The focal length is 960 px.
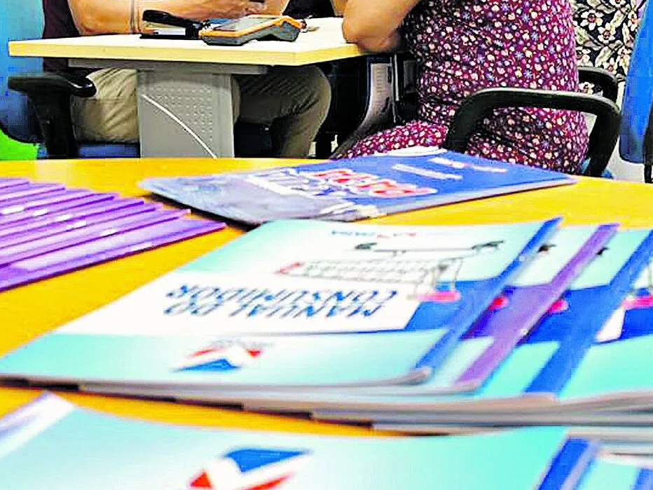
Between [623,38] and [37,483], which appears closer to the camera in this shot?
[37,483]

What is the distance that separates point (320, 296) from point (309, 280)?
0.10 ft

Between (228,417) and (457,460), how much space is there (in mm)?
119

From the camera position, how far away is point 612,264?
1.78 ft

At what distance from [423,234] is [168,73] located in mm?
1608

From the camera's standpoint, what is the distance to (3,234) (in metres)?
0.70

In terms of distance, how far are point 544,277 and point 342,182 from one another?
1.17 ft

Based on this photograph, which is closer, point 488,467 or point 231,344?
point 488,467

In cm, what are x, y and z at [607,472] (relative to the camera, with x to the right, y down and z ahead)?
(9, 8, 32)

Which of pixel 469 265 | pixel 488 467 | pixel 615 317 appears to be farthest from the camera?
pixel 469 265

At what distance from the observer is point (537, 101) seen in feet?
5.32

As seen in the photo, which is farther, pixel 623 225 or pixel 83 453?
pixel 623 225

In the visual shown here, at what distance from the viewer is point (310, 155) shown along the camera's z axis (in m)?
2.86

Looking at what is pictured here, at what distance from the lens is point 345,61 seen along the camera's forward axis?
293 centimetres

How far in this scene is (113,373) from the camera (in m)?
0.45

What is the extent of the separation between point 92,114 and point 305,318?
2.04 m

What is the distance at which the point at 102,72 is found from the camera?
2.46 meters

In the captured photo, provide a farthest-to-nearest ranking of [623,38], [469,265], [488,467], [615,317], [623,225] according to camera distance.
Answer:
[623,38], [623,225], [469,265], [615,317], [488,467]

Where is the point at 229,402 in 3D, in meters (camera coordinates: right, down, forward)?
(-0.04, 0.07, 0.43)

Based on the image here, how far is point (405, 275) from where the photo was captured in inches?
21.5

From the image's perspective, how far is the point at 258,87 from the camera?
259 cm

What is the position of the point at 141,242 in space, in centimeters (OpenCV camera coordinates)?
(-12, 0, 69)

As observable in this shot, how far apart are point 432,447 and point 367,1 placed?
5.36 ft
